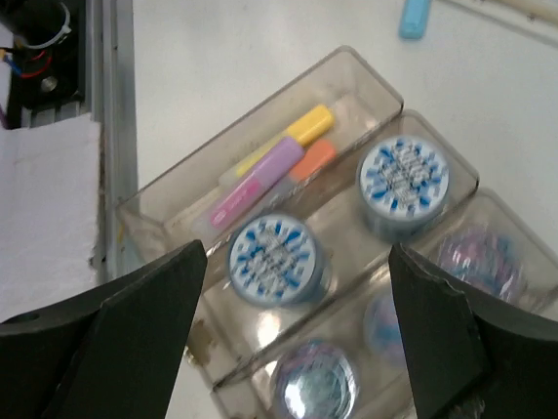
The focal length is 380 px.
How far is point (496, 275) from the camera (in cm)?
24.2
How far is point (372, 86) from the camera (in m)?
0.312
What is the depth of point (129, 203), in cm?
30.5
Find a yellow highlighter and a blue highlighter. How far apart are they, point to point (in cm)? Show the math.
Yellow highlighter: at (313, 125), depth ~ 33.5 cm
Blue highlighter: at (415, 18), depth ~ 35.4 cm
Difference in the image plane ~ 14.1 cm
Depth difference = 35.4 - 33.5 = 1.9 cm
Distance = sqrt(difference in the image plane**2 + depth difference**2) = sqrt(14.1**2 + 1.9**2) = 14.2 cm
